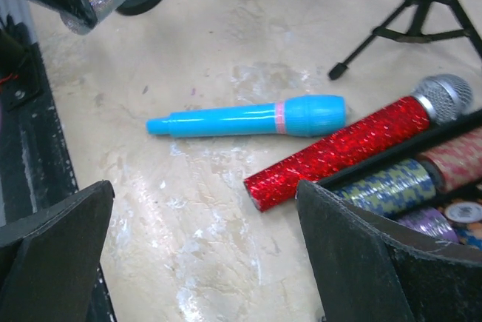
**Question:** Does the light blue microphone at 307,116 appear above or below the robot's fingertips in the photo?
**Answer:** above

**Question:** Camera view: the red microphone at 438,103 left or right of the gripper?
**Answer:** right

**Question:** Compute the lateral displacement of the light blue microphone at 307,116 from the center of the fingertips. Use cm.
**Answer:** 10.7 centimeters right

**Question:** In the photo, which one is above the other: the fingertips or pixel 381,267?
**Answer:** the fingertips

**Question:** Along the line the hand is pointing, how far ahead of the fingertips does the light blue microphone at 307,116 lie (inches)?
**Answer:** around 6.6 inches

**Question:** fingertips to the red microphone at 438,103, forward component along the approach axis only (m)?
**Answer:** around 0.150 meters

